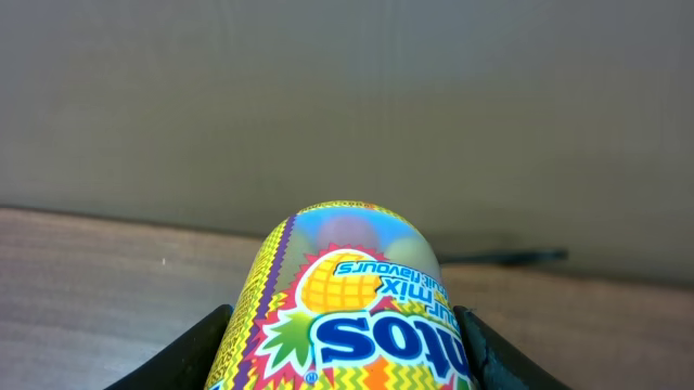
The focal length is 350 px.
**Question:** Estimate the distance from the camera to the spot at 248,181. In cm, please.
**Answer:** approx. 27.5 cm

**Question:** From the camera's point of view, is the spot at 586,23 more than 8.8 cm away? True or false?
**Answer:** true

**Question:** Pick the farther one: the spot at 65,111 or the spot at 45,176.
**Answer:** the spot at 45,176

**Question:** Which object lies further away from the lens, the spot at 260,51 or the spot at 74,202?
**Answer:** the spot at 74,202

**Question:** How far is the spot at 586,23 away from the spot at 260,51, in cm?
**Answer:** approx. 15.3 cm

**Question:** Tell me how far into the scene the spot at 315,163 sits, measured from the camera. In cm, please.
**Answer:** approx. 24.4 cm

